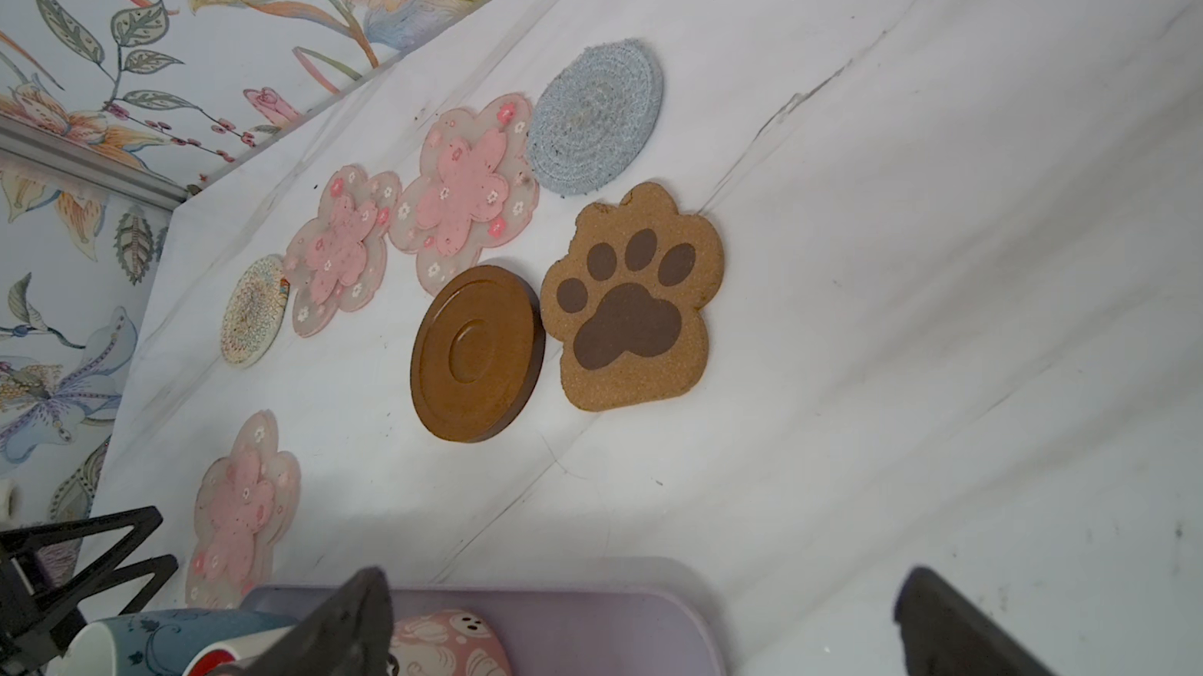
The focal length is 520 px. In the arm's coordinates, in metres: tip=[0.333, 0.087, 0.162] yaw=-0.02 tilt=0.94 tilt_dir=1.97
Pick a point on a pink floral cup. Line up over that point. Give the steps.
Pink floral cup: pixel (440, 665)
Where the gripper would land: (806, 548)
Gap right in the picture ~ -0.157 m
Gap up in the picture ~ -0.046 m
Picture right, in the arm's axes = (cos(yaw), sin(yaw)) = (cos(-0.02), sin(-0.02)) = (1.000, -0.020)
Picture up, in the arm's axes = (-sin(yaw), cos(yaw)) = (0.020, 1.000)
Move = gap right * picture right + gap up * picture up = -0.157 * (1.000, -0.020) + (-0.046) * (0.020, 1.000) = (-0.158, -0.043) m
New position = tip + move = (0.333, 0.087) + (-0.158, -0.043) = (0.175, 0.044) m
Length of the move = sqrt((-0.158)**2 + (-0.043)**2) = 0.164 m
Lined up already (within 0.02 m)? 0.164 >= 0.02, so no
